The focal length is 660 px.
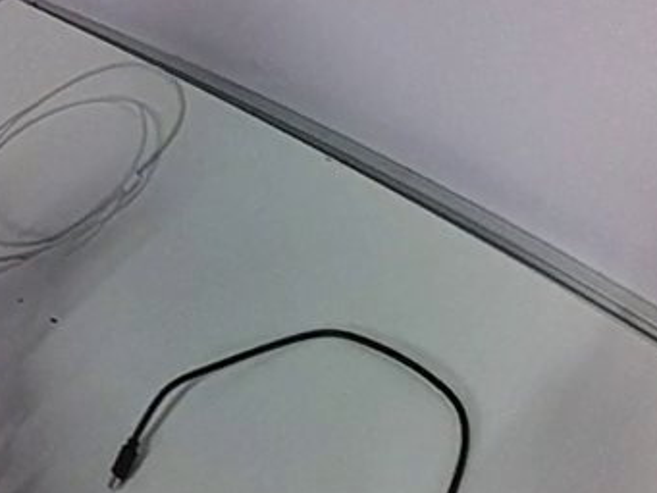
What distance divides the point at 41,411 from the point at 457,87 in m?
0.271

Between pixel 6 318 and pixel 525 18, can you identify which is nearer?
pixel 525 18

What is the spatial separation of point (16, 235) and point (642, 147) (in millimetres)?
366

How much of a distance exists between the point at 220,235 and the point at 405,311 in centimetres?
11.6

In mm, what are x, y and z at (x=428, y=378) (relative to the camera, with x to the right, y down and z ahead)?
(47, 61, 302)

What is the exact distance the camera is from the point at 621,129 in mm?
263

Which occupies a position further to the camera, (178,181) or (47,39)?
(47,39)

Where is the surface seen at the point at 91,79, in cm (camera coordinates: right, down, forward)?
(-18.7, -13.3, 49.3)

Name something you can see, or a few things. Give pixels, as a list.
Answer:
- loose black cable (324, 336)

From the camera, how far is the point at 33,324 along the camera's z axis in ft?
1.162

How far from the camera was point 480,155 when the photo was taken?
13.49 inches

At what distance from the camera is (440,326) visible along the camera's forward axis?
0.319 meters

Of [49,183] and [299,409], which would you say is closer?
[299,409]

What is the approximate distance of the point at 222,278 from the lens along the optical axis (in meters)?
0.355

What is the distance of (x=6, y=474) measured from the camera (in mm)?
298

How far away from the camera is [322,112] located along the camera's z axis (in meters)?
0.423

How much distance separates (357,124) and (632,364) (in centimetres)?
21.6

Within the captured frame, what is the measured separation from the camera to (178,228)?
38.1cm
